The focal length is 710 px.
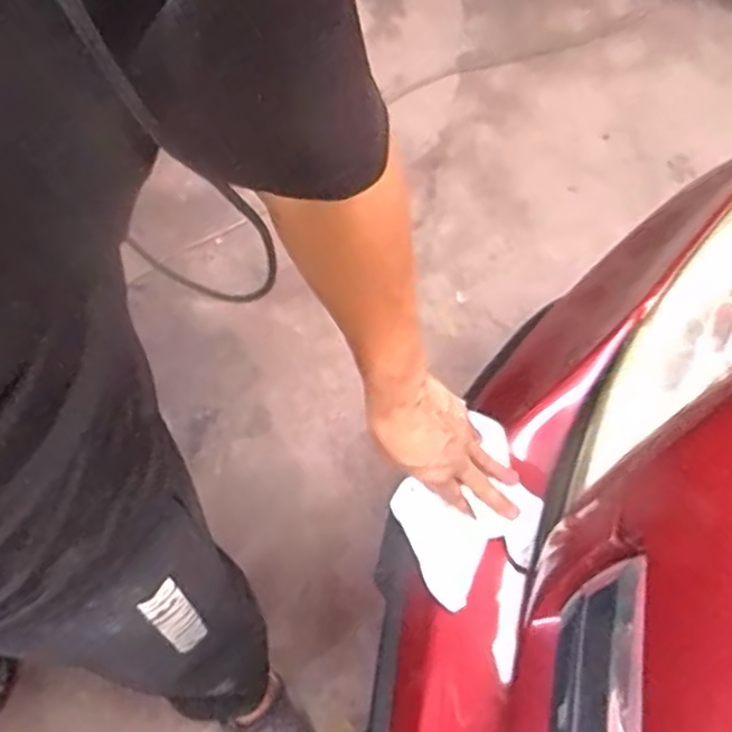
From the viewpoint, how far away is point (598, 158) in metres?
1.630

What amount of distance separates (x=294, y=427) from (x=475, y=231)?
0.582m

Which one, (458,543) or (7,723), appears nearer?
(458,543)

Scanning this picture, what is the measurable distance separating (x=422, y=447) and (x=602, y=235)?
1117 mm

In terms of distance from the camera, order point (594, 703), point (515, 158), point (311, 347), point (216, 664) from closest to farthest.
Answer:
point (594, 703) < point (216, 664) < point (311, 347) < point (515, 158)

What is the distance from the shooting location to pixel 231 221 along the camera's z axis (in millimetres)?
1532

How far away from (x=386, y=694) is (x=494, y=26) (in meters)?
1.633

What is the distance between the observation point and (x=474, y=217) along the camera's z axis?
1554mm

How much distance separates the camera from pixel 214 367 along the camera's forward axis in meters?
1.389

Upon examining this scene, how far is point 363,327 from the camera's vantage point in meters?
0.484

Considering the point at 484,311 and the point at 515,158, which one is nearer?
the point at 484,311

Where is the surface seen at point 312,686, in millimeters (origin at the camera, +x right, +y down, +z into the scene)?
(-86, 521, 1150)

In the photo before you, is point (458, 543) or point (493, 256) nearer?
point (458, 543)

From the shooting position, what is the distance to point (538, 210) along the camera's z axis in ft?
5.195

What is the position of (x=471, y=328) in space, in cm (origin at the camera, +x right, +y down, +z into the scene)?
(21.9, -7.8, 146.4)

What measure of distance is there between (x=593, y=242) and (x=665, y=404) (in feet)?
3.184

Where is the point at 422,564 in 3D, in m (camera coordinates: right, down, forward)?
(0.052, 0.184, 0.655)

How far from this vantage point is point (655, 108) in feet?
5.544

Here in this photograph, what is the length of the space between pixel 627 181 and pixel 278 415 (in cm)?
93.6

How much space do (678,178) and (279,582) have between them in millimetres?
1238

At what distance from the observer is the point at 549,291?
146.9cm

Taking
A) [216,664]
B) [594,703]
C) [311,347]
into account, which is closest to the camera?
[594,703]

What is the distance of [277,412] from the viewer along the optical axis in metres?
1.362
